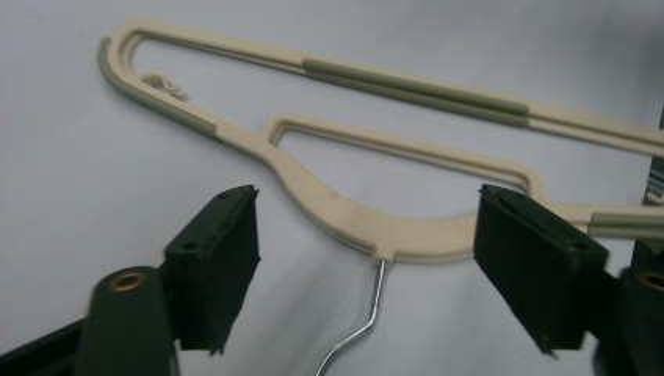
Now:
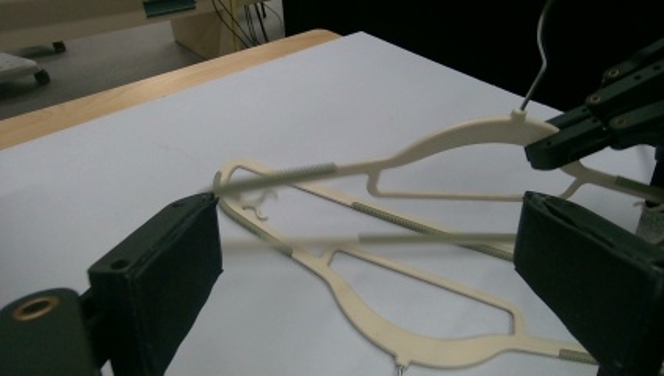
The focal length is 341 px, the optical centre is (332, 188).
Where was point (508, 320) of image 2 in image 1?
[521, 186]
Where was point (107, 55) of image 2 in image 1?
out of view
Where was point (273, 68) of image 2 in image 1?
out of view
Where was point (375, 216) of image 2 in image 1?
[334, 77]
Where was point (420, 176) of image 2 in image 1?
[393, 24]
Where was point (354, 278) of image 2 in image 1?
[310, 155]
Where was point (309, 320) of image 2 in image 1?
hidden
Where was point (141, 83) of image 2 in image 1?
out of view
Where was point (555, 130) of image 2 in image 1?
moved
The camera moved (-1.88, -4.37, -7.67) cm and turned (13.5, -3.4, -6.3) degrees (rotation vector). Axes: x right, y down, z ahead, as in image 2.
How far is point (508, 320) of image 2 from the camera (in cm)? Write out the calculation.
In image 1: (521, 186)
Lens distortion: small
With the camera's turn undone = (521, 186) rotated by (-13.5, 3.4, 6.3) degrees = (550, 293)
Disparity in x = 550 − 508 = 42 px
Pixels from centre = 550 − 332 = 218 px
Depth = (focal length × move right − pixels from centre × move ahead) / disparity = (341 × (-1.88) − 218 × (-7.67)) / 42 = (-641.08 − (-1672.06)) / 42 = 1030.98 / 42 = 24.5 cm
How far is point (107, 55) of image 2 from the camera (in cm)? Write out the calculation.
In image 1: out of view, so can't triangulate
Depth ≈ 173.7 cm
